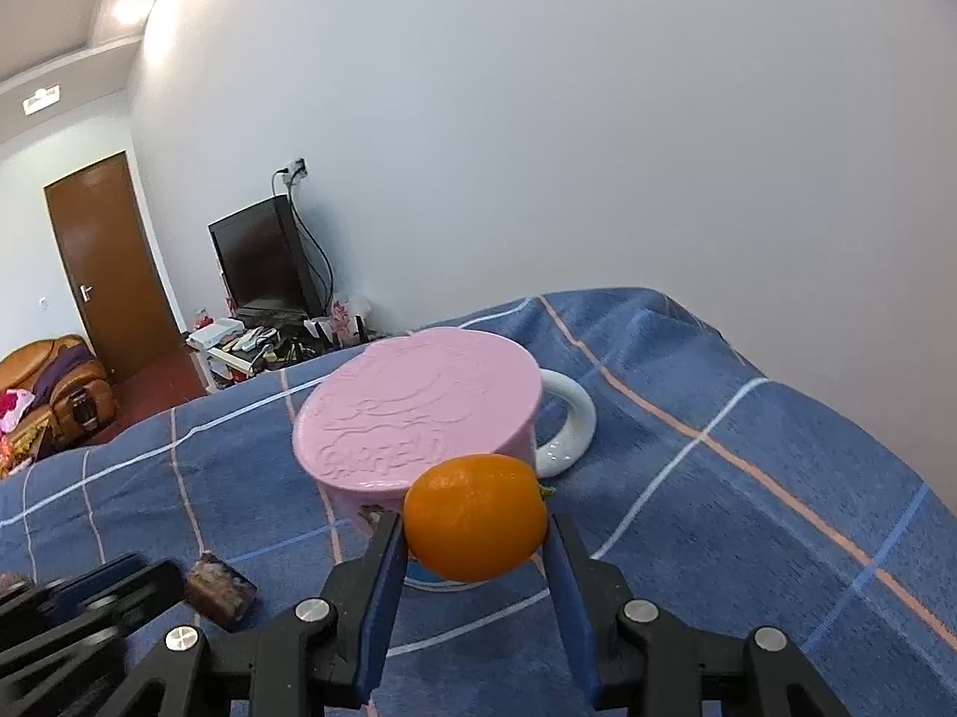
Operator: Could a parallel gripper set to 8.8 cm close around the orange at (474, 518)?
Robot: Yes
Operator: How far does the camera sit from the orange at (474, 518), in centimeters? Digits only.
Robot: 10.7
